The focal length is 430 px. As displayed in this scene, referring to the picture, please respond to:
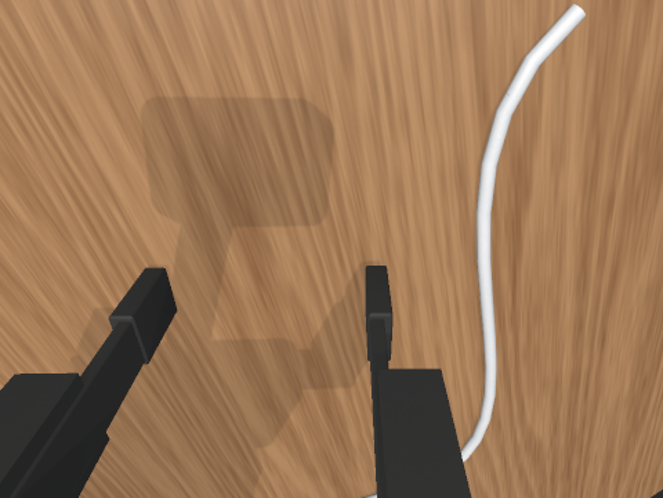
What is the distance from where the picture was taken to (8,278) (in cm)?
14.5

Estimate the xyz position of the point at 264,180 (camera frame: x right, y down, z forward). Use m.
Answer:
(-0.019, -0.020, 0.128)

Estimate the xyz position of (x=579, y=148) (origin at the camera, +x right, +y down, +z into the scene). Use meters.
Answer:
(0.073, -0.030, 0.123)

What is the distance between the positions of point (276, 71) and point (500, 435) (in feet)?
0.582

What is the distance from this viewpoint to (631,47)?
0.356 ft

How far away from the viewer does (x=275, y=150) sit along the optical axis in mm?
123

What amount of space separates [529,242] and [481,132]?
0.043 meters

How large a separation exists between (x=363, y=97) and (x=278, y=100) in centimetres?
2.3

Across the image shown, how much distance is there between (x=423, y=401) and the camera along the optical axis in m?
0.087

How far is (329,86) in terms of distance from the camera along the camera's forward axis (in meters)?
0.114

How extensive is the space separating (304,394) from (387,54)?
0.129 m

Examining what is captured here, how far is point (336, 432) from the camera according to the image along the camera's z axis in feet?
0.617

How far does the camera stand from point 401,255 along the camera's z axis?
141 millimetres

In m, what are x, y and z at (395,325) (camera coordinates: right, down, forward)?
(0.024, 0.028, 0.157)

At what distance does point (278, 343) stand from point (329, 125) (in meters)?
0.083

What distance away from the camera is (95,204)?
132 mm

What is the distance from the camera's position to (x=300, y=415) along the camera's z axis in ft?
0.597
